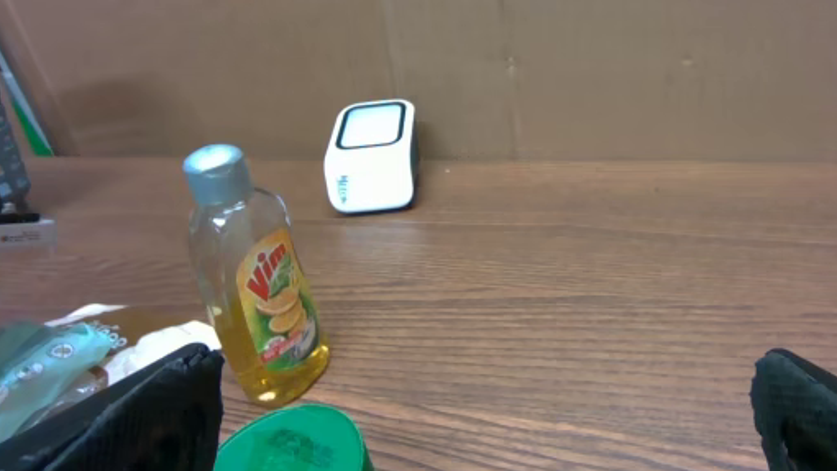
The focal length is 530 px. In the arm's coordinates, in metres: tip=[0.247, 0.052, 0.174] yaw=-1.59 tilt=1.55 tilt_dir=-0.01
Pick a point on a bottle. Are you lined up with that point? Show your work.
Bottle: pixel (253, 288)
Where the gripper would land if lowered straight down: below the image
Error right in the image ≈ -0.153 m
Error up in the image ≈ 0.174 m
Image right, in the arm's axes = (cos(yaw), sin(yaw)) = (cos(-1.59), sin(-1.59)) = (-0.019, -1.000)
Image up, in the arm's axes = (-sin(yaw), cos(yaw)) = (1.000, -0.019)
Move = error right * image right + error up * image up = -0.153 * (-0.019, -1.000) + 0.174 * (1.000, -0.019) = (0.177, 0.150) m
Goal = tip + move = (0.247, 0.052) + (0.177, 0.150) = (0.424, 0.202) m
Distance to move = sqrt(0.177^2 + 0.150^2) = 0.232 m
Lined up (within 0.02 m)? 0.232 >= 0.02, so no
